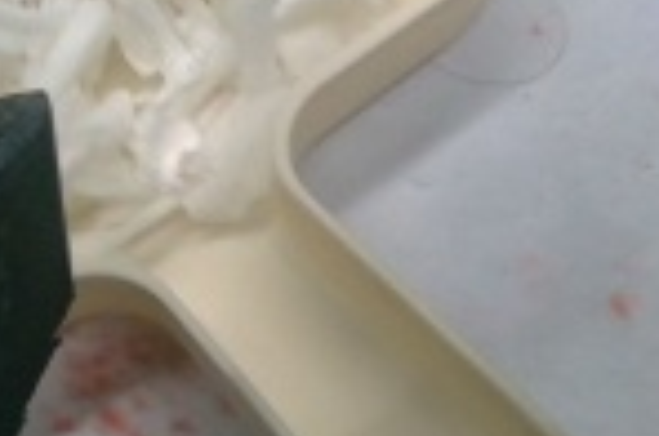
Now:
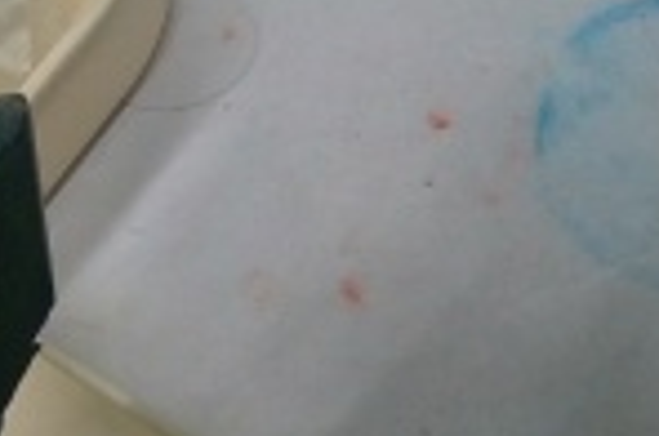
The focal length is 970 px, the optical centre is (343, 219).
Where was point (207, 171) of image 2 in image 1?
[497, 150]
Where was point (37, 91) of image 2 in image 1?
[396, 28]
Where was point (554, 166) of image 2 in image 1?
out of view
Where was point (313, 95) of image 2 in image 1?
[611, 115]
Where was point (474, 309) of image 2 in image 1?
out of view
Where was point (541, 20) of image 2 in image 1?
out of view
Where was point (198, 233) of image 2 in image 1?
[481, 205]
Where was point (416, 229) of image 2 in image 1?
out of view
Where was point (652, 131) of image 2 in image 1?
out of view
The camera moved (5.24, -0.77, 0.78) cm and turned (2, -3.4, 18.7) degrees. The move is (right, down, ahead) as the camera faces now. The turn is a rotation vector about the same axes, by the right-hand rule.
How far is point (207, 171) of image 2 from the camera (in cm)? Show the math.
Match in image 1: (497, 150)
Lens distortion: small
With the camera's turn undone = (497, 150) rotated by (-2, 3.4, -18.7) degrees = (530, 127)
Shift in x = 530 - 207 = 323 px
Pixels from centre = 530 - 343 = 187 px
Depth = (focal length × move right - pixels from centre × move ahead) / shift = (970 × 5.24 - 187 × 0.78) / 323 = (5082.8 - 145.86) / 323 = 4936.94 / 323 = 15.3 cm
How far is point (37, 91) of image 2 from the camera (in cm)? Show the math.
Match in image 1: (396, 28)
Lens distortion: small
With the camera's turn undone = (396, 28) rotated by (-2, 3.4, -18.7) degrees = (394, 46)
Shift in x = 394 - 37 = 357 px
Pixels from centre = 394 - 343 = 51 px
Depth = (focal length × move right - pixels from centre × move ahead) / shift = (970 × 5.24 - 51 × 0.78) / 357 = (5082.8 - 39.78) / 357 = 5043.02 / 357 = 14.1 cm
